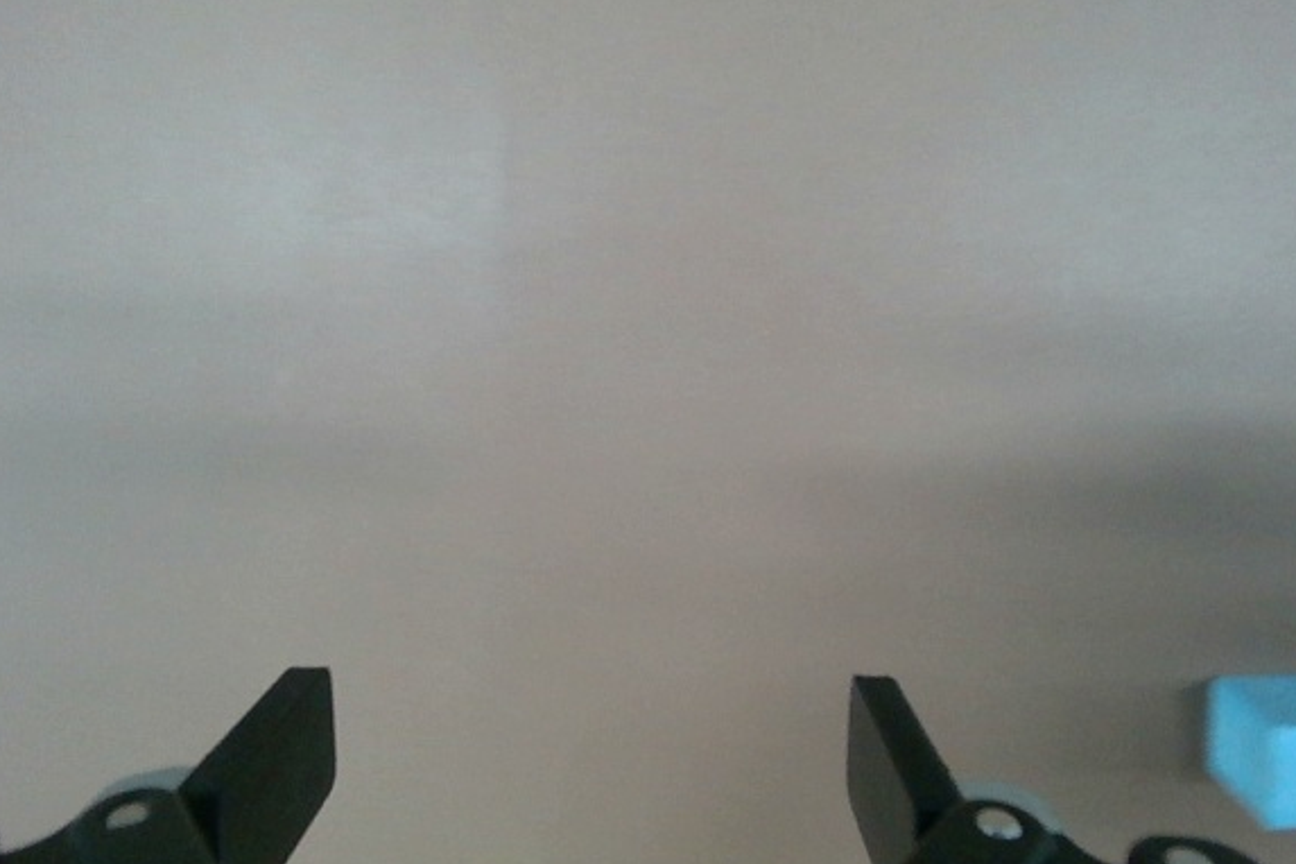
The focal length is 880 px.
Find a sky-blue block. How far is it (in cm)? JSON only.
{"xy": [1285, 733], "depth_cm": 47.7}
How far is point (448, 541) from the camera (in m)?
0.556
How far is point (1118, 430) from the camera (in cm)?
50.9
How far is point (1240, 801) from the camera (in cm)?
53.3
